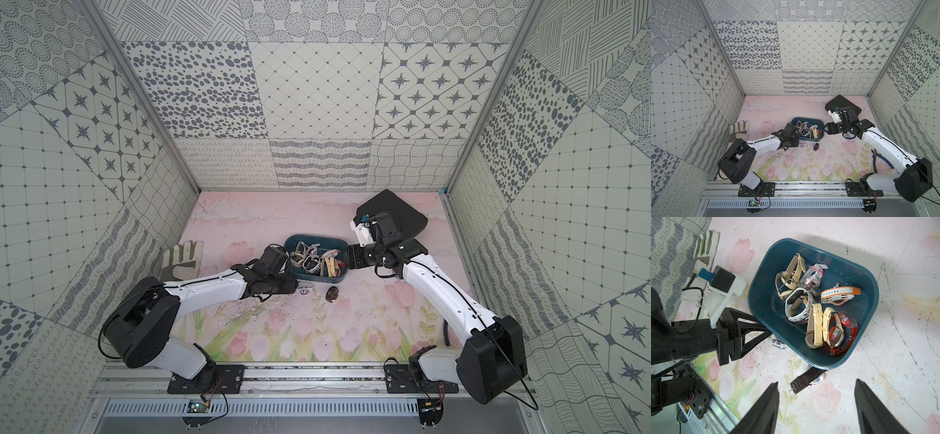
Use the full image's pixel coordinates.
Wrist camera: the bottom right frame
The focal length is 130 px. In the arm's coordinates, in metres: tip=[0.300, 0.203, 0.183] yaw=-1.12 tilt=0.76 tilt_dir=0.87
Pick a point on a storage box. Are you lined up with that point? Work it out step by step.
Storage box: at (762, 290)
Spot straight below the gripper: (848, 362)
Offset right in the picture ≈ -0.185 m
Offset up in the picture ≈ 0.145 m
Picture right, in the arm's axes = (cos(yaw), sin(yaw)) = (cos(-1.12), sin(-1.12)) = (0.436, -0.900)
Picture up, in the arm's axes = (-sin(yaw), cos(yaw)) = (0.900, 0.436)
Move = offset right × picture right + offset up × picture up = -0.185 × (0.436, -0.900) + 0.145 × (0.900, 0.436) = (0.050, 0.230) m
Target = tip + move = (0.300, 0.203) + (0.050, 0.230) = (0.350, 0.433) m
Length of the move = √(0.050² + 0.230²) = 0.235 m
Lined up (within 0.02 m)? 0.235 ≥ 0.02, so no
